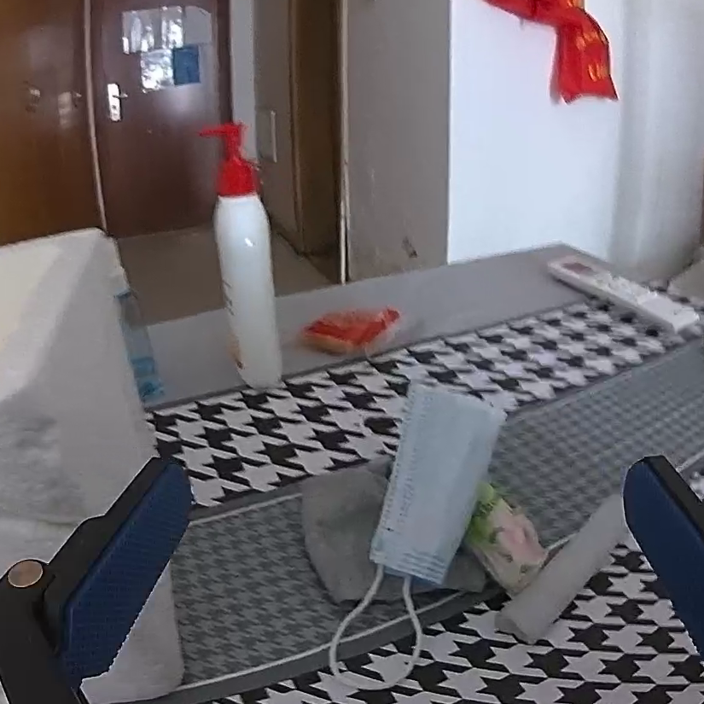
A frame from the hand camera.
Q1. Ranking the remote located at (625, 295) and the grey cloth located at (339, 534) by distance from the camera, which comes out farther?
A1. The remote is more distant.

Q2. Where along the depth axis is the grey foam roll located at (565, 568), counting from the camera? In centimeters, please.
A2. I'd estimate 22.2 cm.

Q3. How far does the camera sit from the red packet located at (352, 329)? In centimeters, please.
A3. Estimated at 43.8 cm.

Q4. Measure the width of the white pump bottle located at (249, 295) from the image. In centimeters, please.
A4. Looks like 3.8 cm.

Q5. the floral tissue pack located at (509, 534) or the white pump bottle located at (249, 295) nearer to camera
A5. The closer one is the floral tissue pack.

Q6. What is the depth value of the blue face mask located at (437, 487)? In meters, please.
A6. Roughly 0.226 m from the viewpoint.

